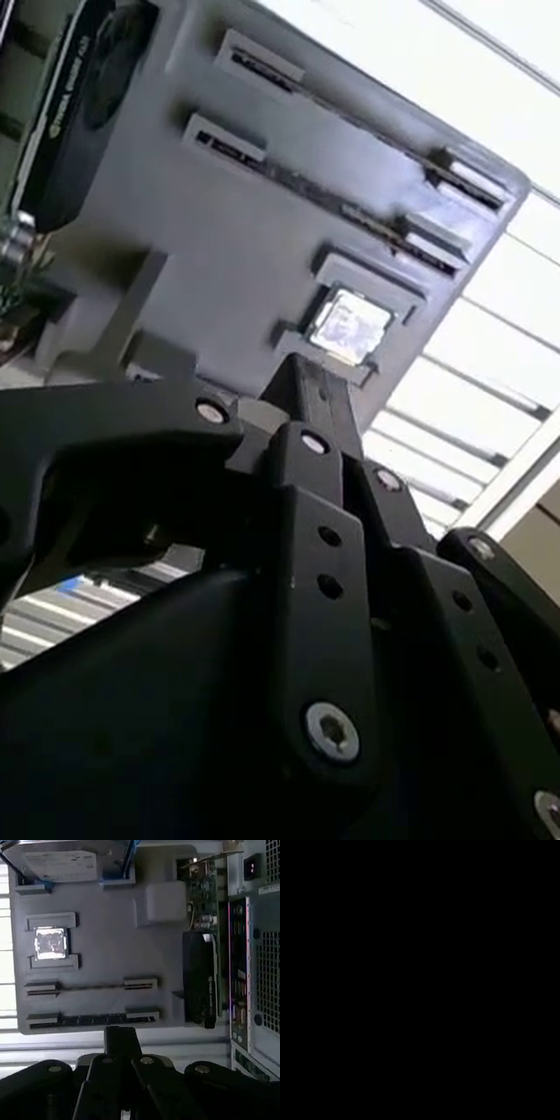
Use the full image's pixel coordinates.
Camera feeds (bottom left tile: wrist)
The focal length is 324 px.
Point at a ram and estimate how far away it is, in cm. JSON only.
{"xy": [93, 1019], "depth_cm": 36.4}
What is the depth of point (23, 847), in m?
0.232
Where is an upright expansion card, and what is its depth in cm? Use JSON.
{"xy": [201, 951], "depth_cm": 30.0}
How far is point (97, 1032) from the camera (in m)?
0.371
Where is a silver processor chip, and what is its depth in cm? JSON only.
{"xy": [50, 942], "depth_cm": 35.3}
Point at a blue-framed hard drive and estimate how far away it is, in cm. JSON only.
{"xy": [60, 851], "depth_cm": 24.6}
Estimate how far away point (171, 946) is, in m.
0.364
